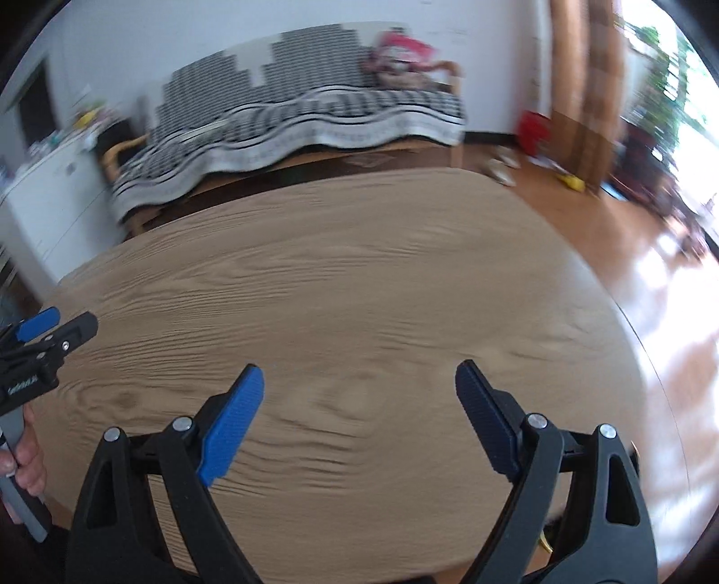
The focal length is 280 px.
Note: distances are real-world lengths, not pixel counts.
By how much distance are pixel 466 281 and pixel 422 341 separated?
0.09 metres

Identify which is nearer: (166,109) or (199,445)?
(199,445)

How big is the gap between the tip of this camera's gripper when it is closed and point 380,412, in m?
0.09

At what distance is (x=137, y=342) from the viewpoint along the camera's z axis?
257mm

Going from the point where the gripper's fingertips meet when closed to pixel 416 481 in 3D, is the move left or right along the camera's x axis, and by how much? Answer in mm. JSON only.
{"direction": "right", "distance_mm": 37}

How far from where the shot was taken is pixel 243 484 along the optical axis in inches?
6.30

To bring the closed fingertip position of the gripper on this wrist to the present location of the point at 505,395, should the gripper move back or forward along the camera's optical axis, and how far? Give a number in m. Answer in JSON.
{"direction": "back", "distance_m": 0.048}

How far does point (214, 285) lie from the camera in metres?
0.31

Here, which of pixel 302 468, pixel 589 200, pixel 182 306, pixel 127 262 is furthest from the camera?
pixel 589 200

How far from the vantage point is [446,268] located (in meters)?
0.29

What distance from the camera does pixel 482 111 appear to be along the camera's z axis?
155.7cm

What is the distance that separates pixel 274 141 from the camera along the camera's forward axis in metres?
0.89

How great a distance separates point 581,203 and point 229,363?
178.2cm

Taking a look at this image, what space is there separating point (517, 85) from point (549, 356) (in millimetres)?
2239

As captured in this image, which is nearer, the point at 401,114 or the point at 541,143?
the point at 401,114

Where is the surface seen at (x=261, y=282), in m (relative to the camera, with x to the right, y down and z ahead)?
(-0.113, -0.013, 0.301)

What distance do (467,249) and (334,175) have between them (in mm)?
1338

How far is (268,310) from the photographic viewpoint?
27.2 cm

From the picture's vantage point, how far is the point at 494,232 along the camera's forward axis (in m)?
0.32

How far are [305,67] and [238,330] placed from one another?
1.50m

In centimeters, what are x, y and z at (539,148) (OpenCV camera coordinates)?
(136.5, -111.4, 156.9)

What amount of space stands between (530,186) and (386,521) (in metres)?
1.67

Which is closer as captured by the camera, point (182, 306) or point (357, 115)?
point (182, 306)

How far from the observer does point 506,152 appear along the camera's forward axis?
4.946 ft

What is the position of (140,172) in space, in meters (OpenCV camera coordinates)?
(-0.970, -0.537, 0.831)

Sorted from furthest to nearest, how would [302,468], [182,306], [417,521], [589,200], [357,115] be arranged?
[589,200], [357,115], [182,306], [302,468], [417,521]

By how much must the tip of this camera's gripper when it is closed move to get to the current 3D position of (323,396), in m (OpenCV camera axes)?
(-0.031, 0.045, 0.078)
